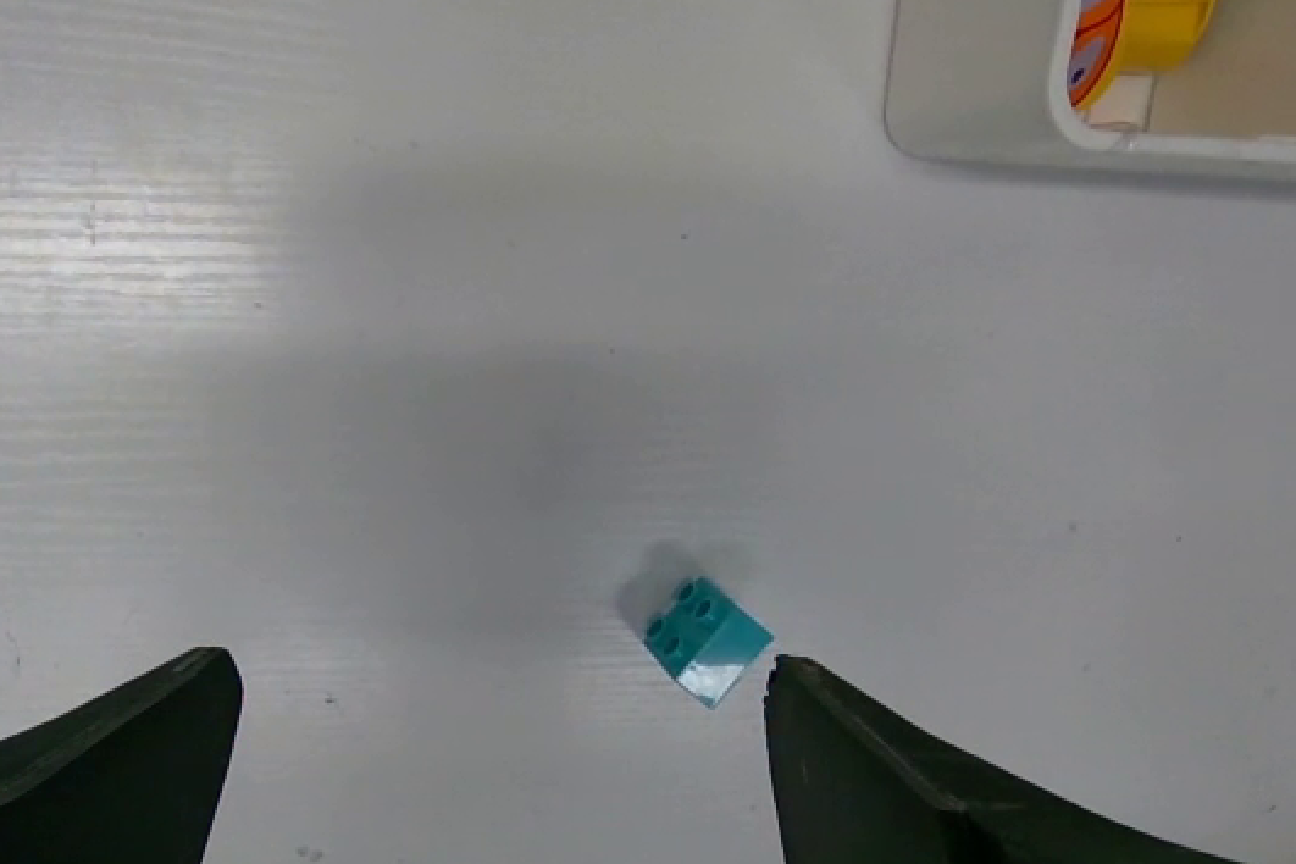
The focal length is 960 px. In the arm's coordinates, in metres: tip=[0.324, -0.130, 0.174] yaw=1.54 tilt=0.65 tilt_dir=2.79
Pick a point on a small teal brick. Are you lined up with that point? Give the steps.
Small teal brick: pixel (706, 643)
Going straight down, the gripper lands at: (389, 484)
Gap right in the picture ≈ 0.097 m
Gap up in the picture ≈ -0.049 m
Picture right, in the arm's axes = (cos(yaw), sin(yaw)) = (cos(1.54), sin(1.54)) = (0.031, 1.000)
Picture up, in the arm's axes = (-sin(yaw), cos(yaw)) = (-1.000, 0.031)
Move = gap right × picture right + gap up × picture up = 0.097 × (0.031, 1.000) + (-0.049) × (-1.000, 0.031) = (0.052, 0.095) m
Target = tip + move = (0.324, -0.130) + (0.052, 0.095) = (0.376, -0.035) m
Length of the move = √(0.052² + 0.095²) = 0.108 m
Lined up (within 0.02 m)? 0.108 ≥ 0.02, so no
